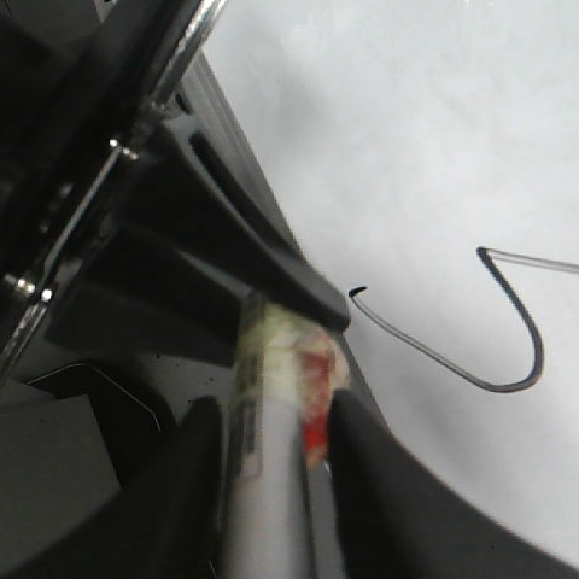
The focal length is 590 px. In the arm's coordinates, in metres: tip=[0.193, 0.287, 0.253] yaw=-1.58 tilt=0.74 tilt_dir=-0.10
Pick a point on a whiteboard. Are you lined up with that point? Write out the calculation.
Whiteboard: at (411, 126)
Spot straight below the gripper: (281, 437)
Error right in the picture: about 0.060 m
Error up in the picture: about 0.125 m
Picture right, in the arm's axes = (cos(yaw), sin(yaw)) = (cos(-1.58), sin(-1.58)) = (-0.009, -1.000)
Picture up, in the arm's axes = (-sin(yaw), cos(yaw)) = (1.000, -0.009)
Move = error right * picture right + error up * picture up = 0.060 * (-0.009, -1.000) + 0.125 * (1.000, -0.009) = (0.124, -0.061) m
Target = tip + move = (0.193, 0.287) + (0.124, -0.061) = (0.317, 0.226) m
Length of the move = sqrt(0.124^2 + (-0.061)^2) = 0.138 m
Lined up (within 0.02 m)? 0.138 >= 0.02, so no
